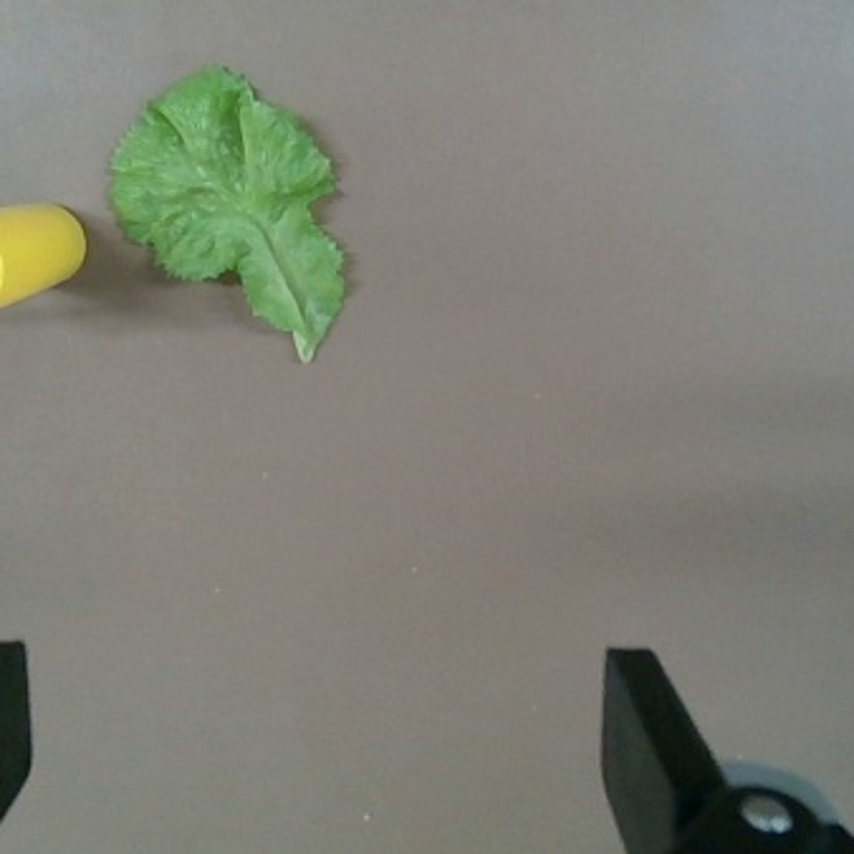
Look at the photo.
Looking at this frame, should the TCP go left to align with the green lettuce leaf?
yep
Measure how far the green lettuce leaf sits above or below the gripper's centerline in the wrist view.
up by 0.095 m
